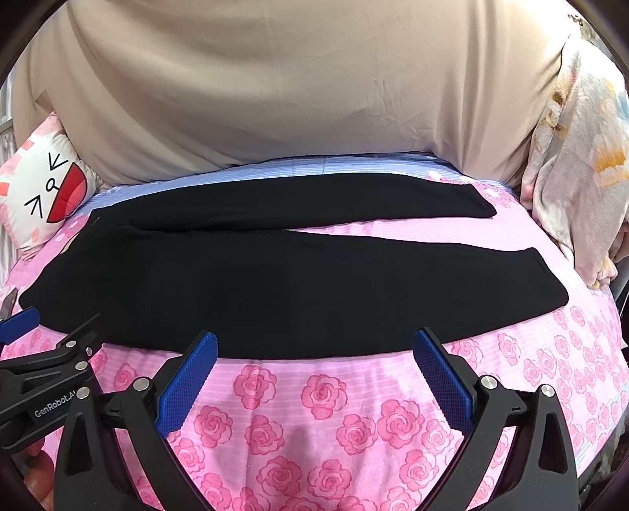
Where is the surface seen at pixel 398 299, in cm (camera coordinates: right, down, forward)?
(8.3, 3.5, 23.2)

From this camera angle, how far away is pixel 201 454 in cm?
12.4

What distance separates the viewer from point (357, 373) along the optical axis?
0.599 ft

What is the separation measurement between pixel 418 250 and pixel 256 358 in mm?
222

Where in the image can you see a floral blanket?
(578, 165)

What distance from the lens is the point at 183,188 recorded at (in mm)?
417

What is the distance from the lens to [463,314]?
21.5 centimetres

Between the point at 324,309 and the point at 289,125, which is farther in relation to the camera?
the point at 289,125

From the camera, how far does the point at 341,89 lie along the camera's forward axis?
344 millimetres

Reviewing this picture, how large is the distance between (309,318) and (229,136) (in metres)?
0.403

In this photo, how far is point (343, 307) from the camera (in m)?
0.227

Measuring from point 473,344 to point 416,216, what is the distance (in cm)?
22.3

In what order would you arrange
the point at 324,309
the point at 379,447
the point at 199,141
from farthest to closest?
the point at 199,141, the point at 324,309, the point at 379,447

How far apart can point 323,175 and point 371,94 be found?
18.4cm

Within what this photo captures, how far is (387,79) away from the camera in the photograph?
1.087 feet

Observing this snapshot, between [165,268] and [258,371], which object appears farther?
[165,268]

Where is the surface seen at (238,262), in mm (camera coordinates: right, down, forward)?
(-89, -1, 272)

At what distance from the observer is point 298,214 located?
1.079ft
